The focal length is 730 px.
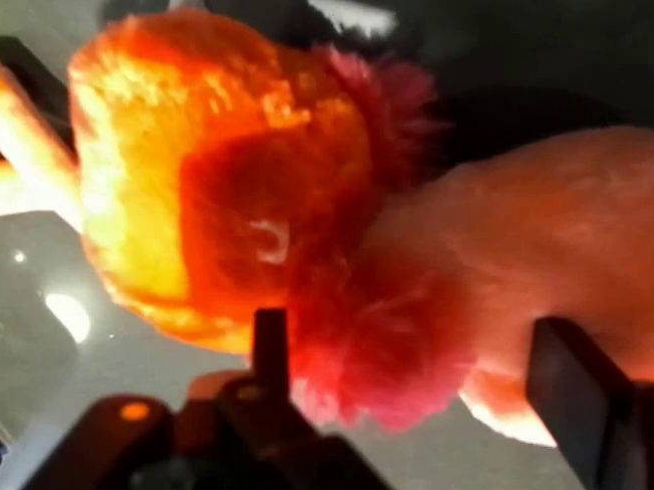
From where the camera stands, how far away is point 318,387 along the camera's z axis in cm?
15.2

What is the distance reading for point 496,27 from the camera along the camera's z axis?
19.6 centimetres

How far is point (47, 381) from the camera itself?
0.285 metres

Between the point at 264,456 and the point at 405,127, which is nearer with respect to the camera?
the point at 264,456

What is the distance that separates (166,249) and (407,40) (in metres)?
0.090

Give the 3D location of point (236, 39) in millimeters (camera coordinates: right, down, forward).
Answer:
(-20, -44, 159)

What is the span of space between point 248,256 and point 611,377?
0.243 ft

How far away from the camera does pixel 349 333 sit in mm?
150

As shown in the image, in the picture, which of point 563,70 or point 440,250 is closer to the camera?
point 440,250

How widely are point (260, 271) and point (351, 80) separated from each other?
5.8 cm

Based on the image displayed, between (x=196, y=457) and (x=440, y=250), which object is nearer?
(x=196, y=457)

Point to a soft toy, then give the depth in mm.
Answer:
[242,180], 153 mm

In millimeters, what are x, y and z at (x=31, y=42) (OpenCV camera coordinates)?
(-88, -61, 216)

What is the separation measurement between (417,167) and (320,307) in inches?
2.18

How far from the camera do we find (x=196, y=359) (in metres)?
0.266

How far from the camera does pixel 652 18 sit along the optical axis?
0.189 metres

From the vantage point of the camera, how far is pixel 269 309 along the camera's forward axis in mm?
158

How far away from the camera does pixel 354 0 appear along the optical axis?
0.197 meters
